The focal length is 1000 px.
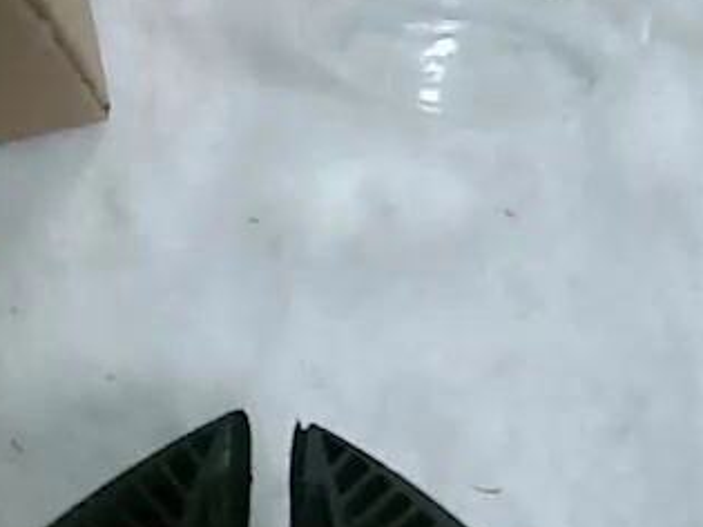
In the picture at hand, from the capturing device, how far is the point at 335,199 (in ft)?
0.637

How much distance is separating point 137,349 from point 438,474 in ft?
0.199

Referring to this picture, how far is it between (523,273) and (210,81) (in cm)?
7.1

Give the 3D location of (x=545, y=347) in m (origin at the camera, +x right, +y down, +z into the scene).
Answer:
(0.037, 0.016, 0.191)

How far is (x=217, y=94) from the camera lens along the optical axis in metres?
0.198

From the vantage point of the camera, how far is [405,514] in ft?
0.382

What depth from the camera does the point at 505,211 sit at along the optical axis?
7.68 inches

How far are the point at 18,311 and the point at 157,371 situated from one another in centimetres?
2.8

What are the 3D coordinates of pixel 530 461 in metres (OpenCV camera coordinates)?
(0.033, 0.037, 0.186)

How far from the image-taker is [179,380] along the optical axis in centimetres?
18.5

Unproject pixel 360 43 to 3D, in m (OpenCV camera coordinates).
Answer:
(0.002, -0.043, 0.204)

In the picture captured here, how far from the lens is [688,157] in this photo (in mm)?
201

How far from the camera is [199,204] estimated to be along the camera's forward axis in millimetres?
192

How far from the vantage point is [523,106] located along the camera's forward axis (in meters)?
0.203

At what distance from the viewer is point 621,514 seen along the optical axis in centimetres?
18.6

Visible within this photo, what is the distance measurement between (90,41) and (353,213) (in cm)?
5.7

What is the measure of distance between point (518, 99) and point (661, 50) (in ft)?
0.099

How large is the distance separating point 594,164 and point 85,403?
0.351ft
